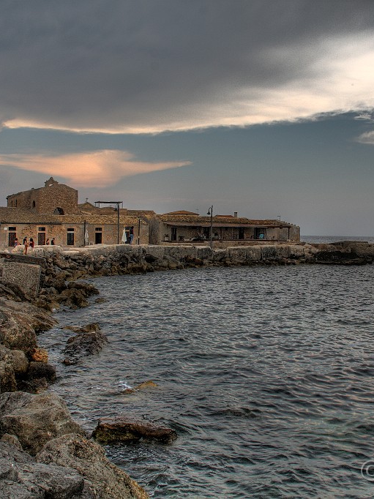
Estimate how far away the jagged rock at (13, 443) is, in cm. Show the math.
Opposite edges: (1, 437), (22, 448)
Actual span ≈ 31.0 cm
Apparent span = √((22 − 1)² + (448 − 437)²) = 24 px
Focal length ≈ 440 px
Distance from the camera = focal length × actual span ÷ apparent span = 440 × 31.0 ÷ 24 = 568.3 cm
